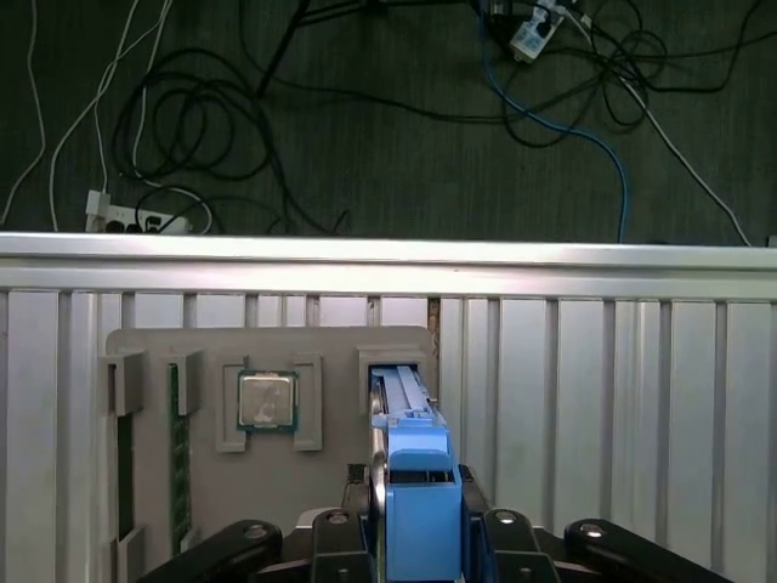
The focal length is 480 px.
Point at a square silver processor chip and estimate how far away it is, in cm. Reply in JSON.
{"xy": [266, 402], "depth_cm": 29.3}
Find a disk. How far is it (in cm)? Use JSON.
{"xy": [414, 448], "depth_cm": 13.7}
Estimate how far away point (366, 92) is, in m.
1.160
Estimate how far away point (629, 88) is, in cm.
118.8
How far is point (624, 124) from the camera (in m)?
1.190
